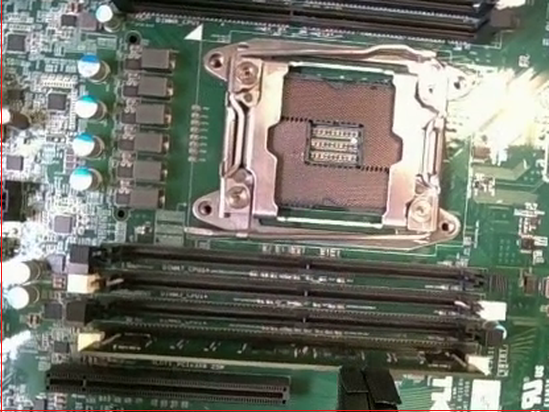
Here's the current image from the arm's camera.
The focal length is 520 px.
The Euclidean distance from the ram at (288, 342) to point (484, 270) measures 82 mm.
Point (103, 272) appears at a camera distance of 196 mm.
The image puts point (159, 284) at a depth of 201 mm.
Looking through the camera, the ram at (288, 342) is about 199 mm away.
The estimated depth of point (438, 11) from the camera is 198 mm.
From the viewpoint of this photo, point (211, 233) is 195 mm away.
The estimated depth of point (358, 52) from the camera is 198 mm.
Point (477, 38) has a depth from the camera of 195 mm.
